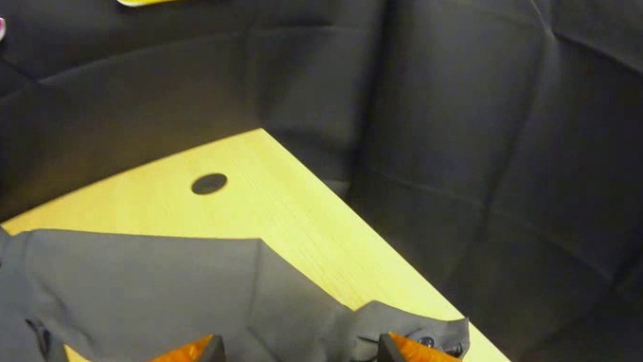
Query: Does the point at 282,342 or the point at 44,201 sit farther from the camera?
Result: Of the point at 282,342 and the point at 44,201, the one sitting further away is the point at 44,201.
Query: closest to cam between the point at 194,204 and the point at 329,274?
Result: Between the point at 194,204 and the point at 329,274, the one more in the foreground is the point at 329,274.
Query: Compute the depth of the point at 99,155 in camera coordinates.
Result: The estimated depth of the point at 99,155 from the camera is 0.397 meters.
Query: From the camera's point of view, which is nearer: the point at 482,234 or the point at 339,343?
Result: For the point at 482,234 versus the point at 339,343, closer to the camera is the point at 339,343.
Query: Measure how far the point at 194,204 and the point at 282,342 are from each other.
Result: The point at 282,342 lies at a distance from the point at 194,204 of about 0.254 meters.
